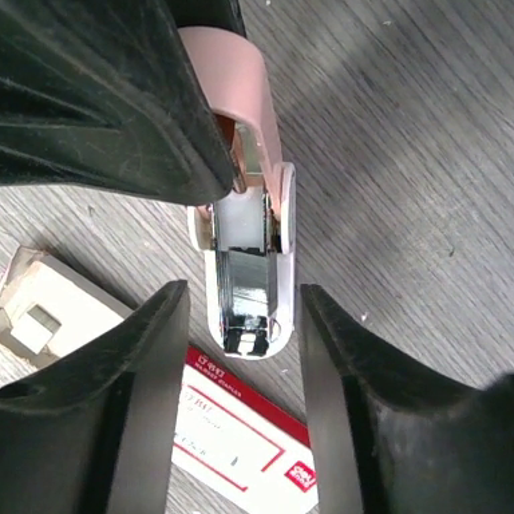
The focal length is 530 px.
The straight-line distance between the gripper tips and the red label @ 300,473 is 75 millimetres.
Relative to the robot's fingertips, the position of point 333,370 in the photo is lower.
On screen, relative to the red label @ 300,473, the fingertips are higher.
